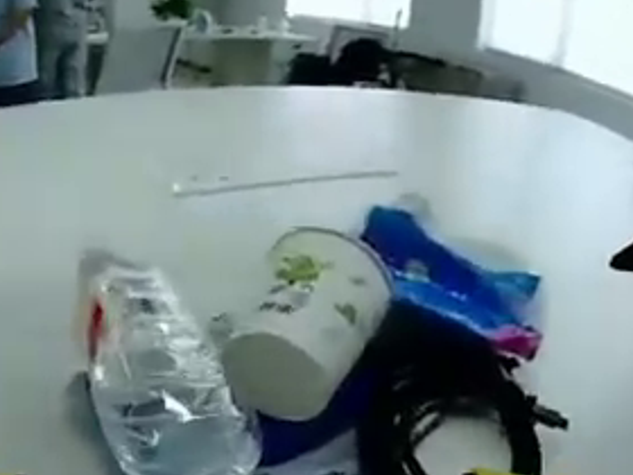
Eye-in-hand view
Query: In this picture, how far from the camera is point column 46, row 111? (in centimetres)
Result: 79.5 cm.
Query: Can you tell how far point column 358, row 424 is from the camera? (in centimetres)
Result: 21.9 cm.
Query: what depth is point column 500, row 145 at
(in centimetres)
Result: 89.9 cm.
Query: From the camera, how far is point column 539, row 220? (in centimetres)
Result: 55.5 cm.
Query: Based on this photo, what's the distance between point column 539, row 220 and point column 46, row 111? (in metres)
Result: 0.856 m.
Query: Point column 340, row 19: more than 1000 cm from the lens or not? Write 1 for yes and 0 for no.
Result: 0
